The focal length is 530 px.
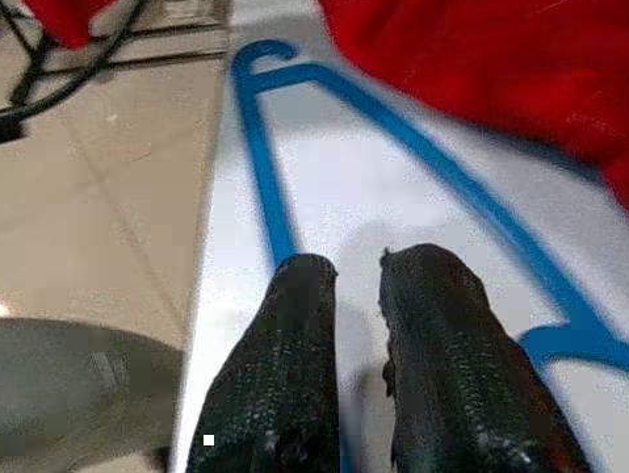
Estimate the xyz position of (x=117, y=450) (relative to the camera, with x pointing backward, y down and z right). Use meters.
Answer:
(-0.374, 0.151, -0.140)

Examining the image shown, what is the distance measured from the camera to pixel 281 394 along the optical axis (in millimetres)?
62

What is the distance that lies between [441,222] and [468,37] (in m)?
0.063

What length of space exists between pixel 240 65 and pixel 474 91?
0.307 ft

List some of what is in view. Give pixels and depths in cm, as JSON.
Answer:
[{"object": "blue bar", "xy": [273, 199], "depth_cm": 16.1}]

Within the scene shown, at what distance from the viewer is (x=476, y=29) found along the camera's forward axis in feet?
0.539

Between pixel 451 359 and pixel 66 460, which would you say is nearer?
pixel 451 359

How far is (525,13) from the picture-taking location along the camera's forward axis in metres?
0.162

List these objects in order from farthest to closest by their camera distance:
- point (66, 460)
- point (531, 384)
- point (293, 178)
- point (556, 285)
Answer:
point (66, 460) > point (293, 178) > point (556, 285) > point (531, 384)

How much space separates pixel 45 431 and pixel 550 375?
0.949 feet

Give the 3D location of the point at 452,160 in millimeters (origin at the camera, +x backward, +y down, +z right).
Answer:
(-160, -23, 42)

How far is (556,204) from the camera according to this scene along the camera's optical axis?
0.479ft

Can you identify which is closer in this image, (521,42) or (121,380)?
(521,42)

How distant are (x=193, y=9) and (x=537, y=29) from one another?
1.012 feet

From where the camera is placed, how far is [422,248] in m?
0.091

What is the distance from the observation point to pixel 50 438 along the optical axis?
0.307 metres

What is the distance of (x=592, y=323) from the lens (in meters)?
0.124

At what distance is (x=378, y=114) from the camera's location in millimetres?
176
